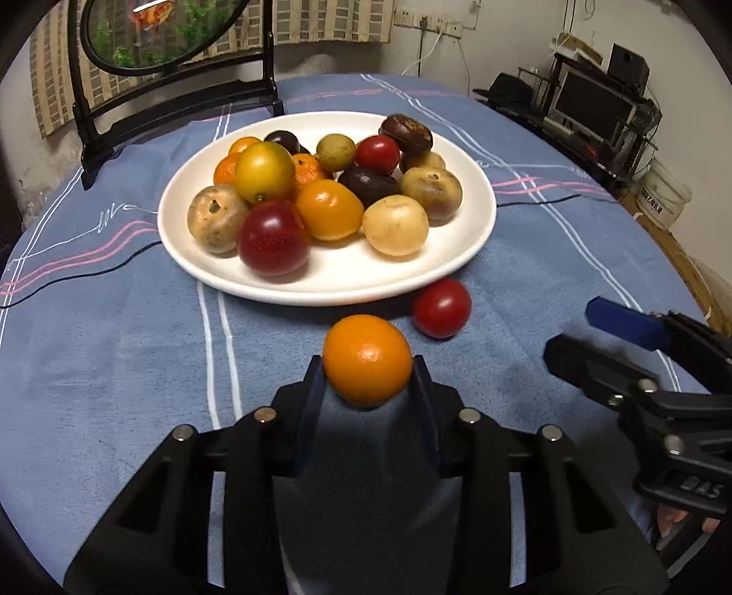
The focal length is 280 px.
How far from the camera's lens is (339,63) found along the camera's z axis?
83.1 cm

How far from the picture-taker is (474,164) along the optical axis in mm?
211

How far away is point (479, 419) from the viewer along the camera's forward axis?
2.92 inches

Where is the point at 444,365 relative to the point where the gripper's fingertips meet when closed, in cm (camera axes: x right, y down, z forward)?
(4.1, 0.4, 0.6)

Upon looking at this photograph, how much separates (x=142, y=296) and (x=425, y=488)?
19.8cm

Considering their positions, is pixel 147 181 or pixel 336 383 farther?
pixel 147 181

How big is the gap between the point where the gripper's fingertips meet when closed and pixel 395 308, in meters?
0.039

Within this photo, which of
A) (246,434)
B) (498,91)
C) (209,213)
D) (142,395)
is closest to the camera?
(246,434)

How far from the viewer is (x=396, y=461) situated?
10.6cm

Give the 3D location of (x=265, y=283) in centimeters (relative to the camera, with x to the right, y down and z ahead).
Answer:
(-5.6, -0.4, 14.9)

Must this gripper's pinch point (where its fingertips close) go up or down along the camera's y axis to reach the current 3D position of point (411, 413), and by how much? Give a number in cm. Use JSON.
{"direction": "down", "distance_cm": 2.2}

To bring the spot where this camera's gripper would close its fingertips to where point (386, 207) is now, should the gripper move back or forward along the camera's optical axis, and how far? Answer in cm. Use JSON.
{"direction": "forward", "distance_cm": 2.0}

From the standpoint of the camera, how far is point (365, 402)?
0.108 metres

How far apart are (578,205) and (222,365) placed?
0.367 m

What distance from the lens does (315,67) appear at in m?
0.819

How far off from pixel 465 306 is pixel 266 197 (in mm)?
122

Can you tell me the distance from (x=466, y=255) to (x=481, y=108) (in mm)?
474

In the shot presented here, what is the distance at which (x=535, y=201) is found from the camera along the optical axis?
0.788ft

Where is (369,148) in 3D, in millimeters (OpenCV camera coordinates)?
(2, -95, 172)

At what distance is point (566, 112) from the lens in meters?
0.946

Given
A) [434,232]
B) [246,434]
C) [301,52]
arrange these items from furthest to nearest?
[301,52], [434,232], [246,434]

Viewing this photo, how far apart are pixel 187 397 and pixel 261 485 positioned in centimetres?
9.1

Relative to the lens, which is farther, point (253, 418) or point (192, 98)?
point (192, 98)

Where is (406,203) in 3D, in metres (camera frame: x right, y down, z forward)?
(0.023, -0.048, 0.150)

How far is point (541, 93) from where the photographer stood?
3.294 ft

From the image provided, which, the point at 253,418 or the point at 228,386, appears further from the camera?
the point at 228,386

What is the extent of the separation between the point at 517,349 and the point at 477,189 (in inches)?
4.93
